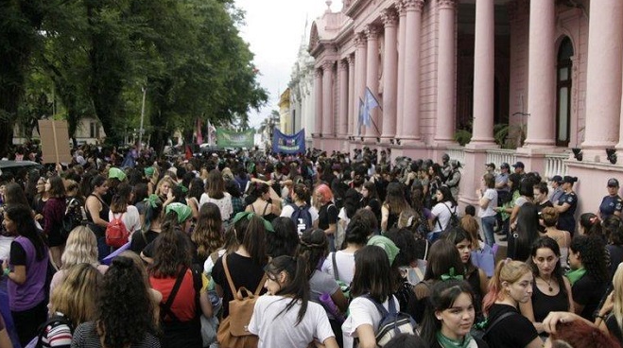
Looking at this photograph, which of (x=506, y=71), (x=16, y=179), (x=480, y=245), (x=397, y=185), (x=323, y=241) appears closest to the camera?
(x=323, y=241)

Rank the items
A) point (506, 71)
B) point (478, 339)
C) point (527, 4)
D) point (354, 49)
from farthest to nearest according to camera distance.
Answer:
point (354, 49) > point (506, 71) > point (527, 4) > point (478, 339)

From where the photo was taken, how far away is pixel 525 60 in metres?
26.3

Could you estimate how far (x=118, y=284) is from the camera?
156 inches

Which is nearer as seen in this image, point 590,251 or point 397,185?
point 590,251

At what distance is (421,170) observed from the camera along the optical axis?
48.3ft

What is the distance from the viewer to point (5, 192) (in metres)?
8.05

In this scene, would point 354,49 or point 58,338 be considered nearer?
point 58,338

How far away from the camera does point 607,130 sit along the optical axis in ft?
42.1

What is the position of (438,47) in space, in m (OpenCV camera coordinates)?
(4.60, -4.58, 25.02)

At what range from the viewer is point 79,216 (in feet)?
29.7

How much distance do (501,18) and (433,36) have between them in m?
7.30

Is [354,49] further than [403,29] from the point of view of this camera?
Yes

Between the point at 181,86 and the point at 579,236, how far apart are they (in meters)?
29.4

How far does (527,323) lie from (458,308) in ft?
2.01

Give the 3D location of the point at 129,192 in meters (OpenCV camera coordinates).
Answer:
(-2.28, 0.23, 8.71)

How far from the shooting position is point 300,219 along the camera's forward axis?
9356 mm

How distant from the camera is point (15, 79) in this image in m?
21.8

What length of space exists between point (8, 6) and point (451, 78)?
47.7 ft

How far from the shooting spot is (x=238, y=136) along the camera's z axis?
101ft

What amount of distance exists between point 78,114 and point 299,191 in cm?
3713

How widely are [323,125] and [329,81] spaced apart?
3453 millimetres

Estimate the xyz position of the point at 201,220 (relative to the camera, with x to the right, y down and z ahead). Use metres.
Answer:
(-1.05, 0.45, 6.63)
